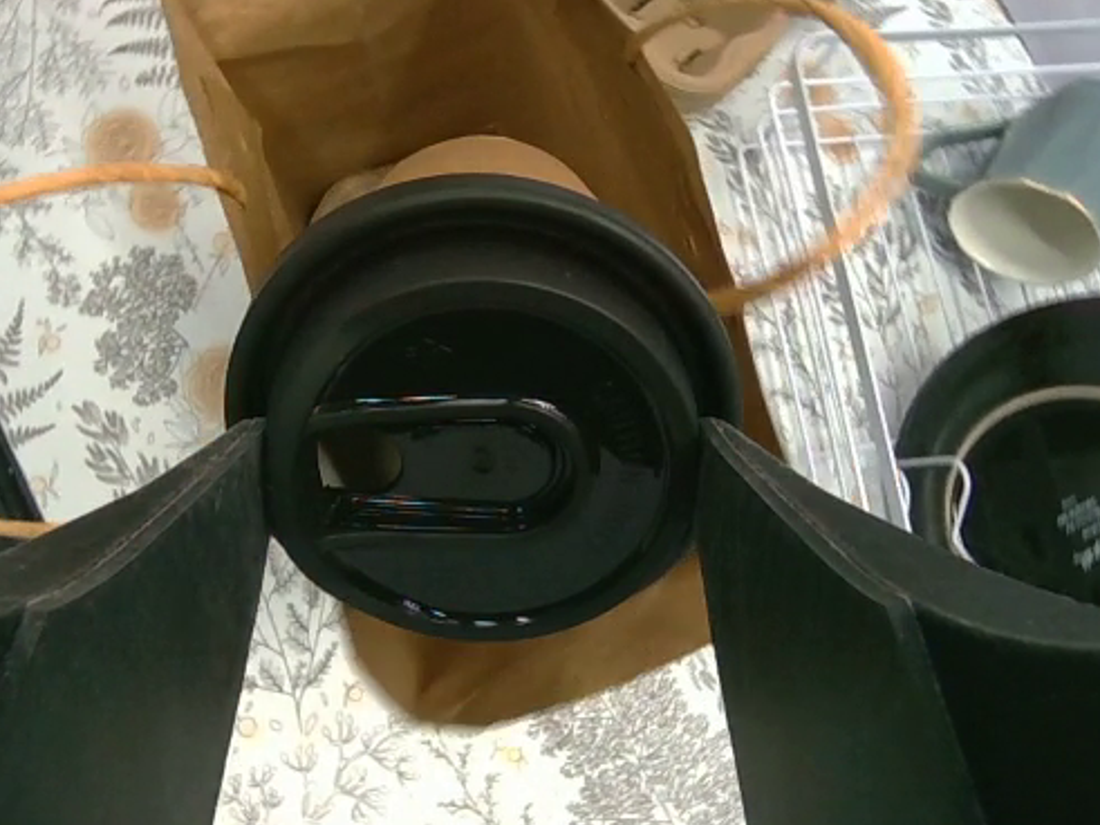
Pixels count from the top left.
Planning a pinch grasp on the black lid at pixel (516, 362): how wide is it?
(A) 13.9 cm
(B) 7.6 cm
(B) 7.6 cm
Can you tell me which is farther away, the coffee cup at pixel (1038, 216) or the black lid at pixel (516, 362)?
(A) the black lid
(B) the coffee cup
(B) the coffee cup
